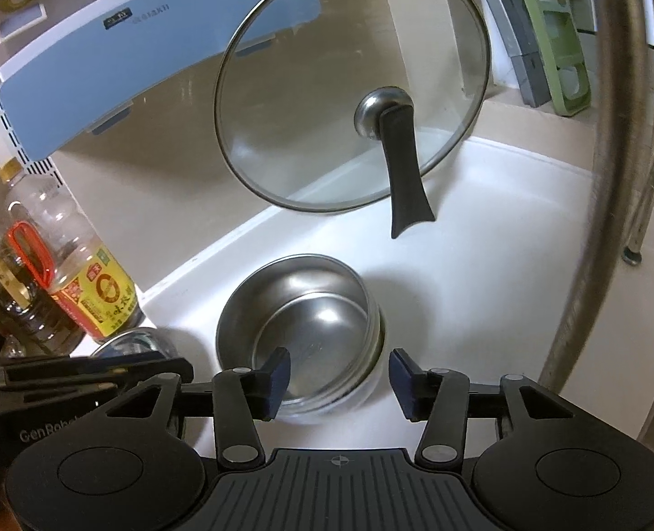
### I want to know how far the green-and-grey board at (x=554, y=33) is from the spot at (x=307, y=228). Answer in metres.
About 0.410 m.

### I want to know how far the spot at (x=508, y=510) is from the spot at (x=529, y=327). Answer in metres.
About 0.275 m.

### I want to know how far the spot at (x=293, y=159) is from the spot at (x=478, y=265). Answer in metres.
About 0.257 m.

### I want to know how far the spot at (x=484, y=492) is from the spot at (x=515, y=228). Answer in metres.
About 0.382 m.

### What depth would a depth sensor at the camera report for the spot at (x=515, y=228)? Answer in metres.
About 0.358 m.

